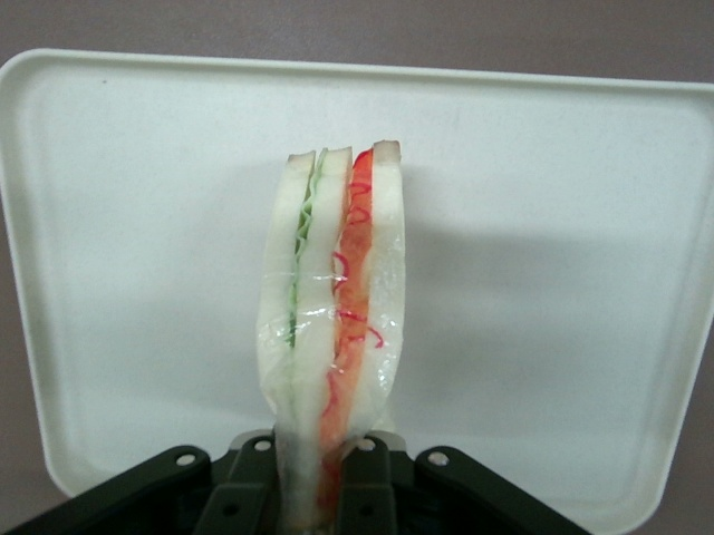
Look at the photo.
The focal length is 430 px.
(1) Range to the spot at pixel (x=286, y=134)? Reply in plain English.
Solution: The camera sees the spot at pixel (x=286, y=134) at a depth of 22.4cm.
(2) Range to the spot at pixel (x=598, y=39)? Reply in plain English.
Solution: The camera sees the spot at pixel (x=598, y=39) at a depth of 21.0cm.
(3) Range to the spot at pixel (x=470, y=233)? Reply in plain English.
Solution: The camera sees the spot at pixel (x=470, y=233) at a depth of 23.5cm.
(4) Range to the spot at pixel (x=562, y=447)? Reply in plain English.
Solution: The camera sees the spot at pixel (x=562, y=447) at a depth of 26.8cm.
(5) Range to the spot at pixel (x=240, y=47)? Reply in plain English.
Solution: The camera sees the spot at pixel (x=240, y=47) at a depth of 21.5cm.
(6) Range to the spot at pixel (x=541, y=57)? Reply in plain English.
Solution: The camera sees the spot at pixel (x=541, y=57) at a depth of 21.3cm.
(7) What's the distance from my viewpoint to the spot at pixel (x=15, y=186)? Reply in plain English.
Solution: The camera is separated from the spot at pixel (x=15, y=186) by 22.9cm.
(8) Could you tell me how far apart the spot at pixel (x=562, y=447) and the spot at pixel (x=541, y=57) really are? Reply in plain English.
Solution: The distance from the spot at pixel (x=562, y=447) to the spot at pixel (x=541, y=57) is 22.6cm.
